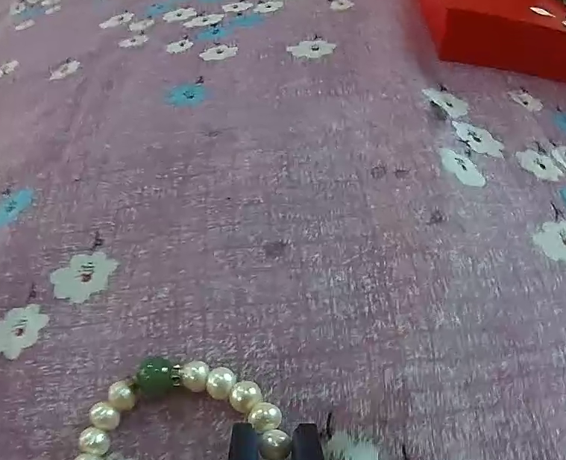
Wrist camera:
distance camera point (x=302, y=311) 5.9 in.
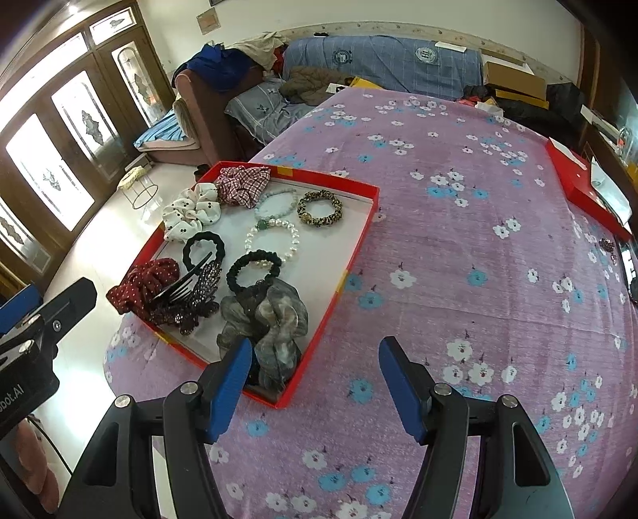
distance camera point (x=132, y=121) 80.5 in.
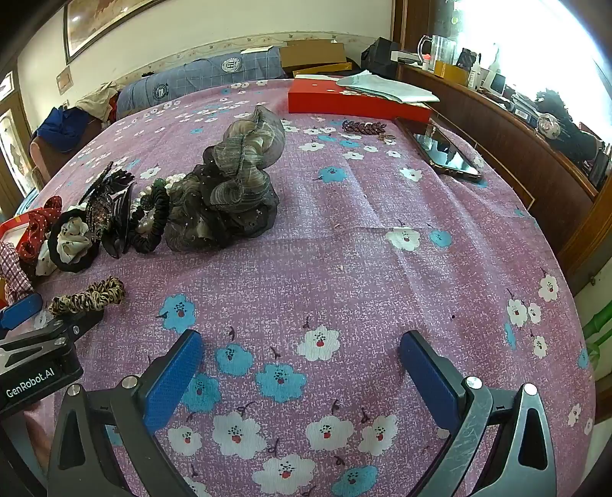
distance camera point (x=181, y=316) 4.7 in.
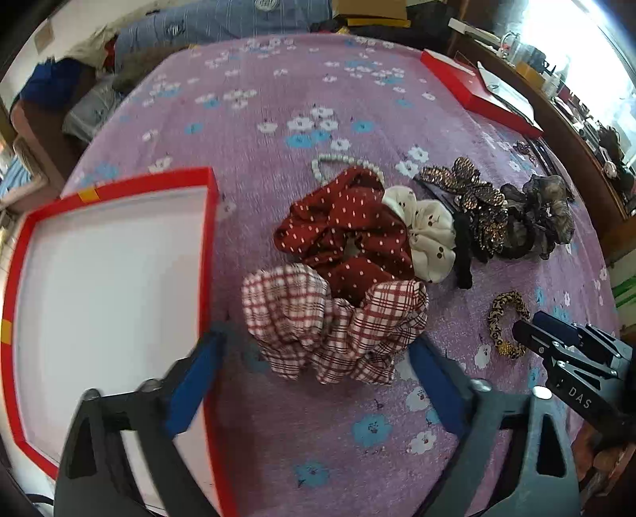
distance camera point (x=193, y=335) 5.4 in.
